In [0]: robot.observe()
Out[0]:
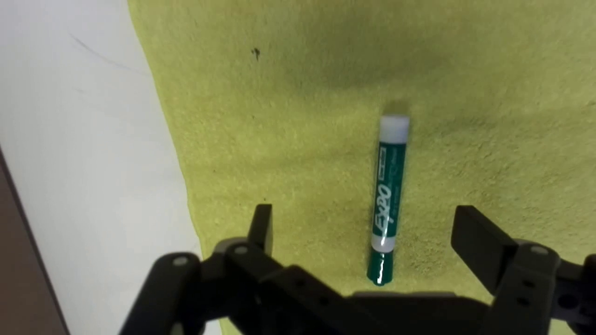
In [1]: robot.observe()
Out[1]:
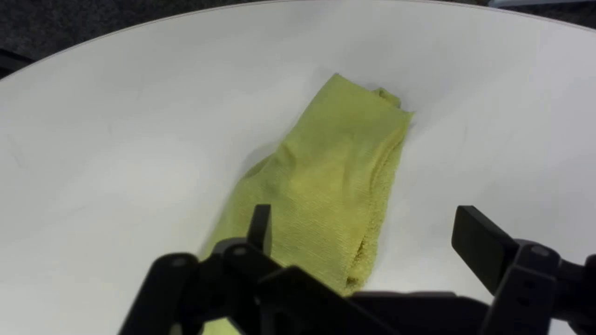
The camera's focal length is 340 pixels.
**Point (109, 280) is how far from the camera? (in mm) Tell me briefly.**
The camera is 304 mm from point (109, 280).

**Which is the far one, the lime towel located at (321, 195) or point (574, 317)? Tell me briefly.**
The lime towel located at (321, 195) is the more distant one.

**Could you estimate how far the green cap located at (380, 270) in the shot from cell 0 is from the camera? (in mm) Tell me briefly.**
Its depth is about 254 mm.

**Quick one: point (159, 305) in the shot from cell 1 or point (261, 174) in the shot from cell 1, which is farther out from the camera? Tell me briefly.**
Point (261, 174) in the shot from cell 1 lies farther out.

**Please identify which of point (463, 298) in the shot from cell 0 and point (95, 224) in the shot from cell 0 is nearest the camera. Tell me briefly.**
Going with point (463, 298) in the shot from cell 0.

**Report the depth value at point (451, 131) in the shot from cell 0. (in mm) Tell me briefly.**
I'd estimate 226 mm.

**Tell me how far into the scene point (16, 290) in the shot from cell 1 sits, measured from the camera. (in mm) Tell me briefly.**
314 mm.

